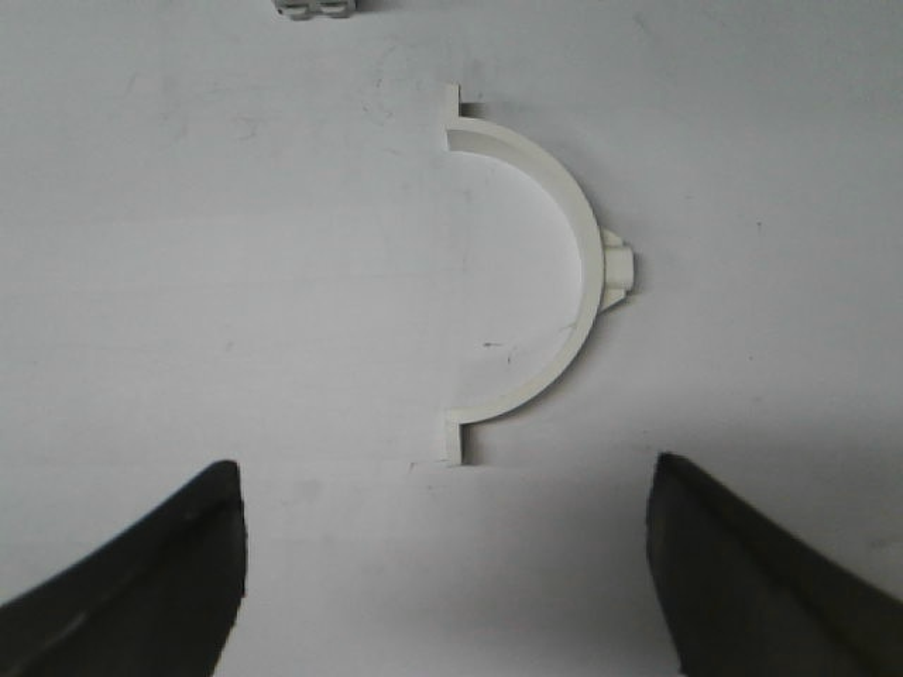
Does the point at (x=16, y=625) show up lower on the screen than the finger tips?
yes
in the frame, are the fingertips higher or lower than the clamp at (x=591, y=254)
lower
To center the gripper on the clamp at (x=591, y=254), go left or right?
right
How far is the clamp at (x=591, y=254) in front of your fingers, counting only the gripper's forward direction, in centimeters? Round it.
17
